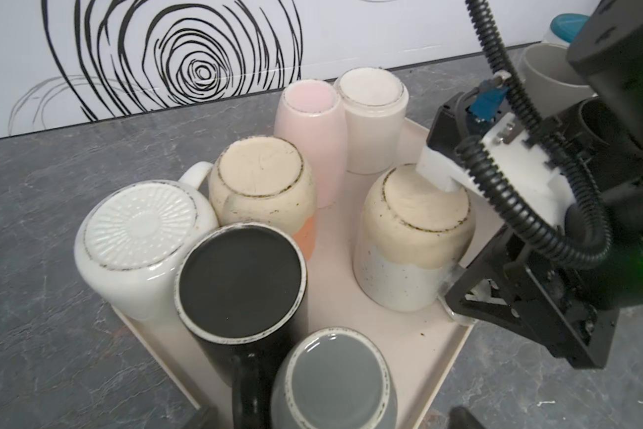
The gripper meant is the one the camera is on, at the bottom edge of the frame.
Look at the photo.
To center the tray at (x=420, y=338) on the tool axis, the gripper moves 0.078m to the right and 0.118m down.
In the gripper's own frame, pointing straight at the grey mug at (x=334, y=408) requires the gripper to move down.
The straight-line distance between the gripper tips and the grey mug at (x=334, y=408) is 0.073m.
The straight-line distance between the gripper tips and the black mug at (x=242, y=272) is 0.128m.
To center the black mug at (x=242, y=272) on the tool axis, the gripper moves 0.054m to the left and 0.026m down.
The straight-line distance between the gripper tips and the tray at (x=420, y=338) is 0.211m.
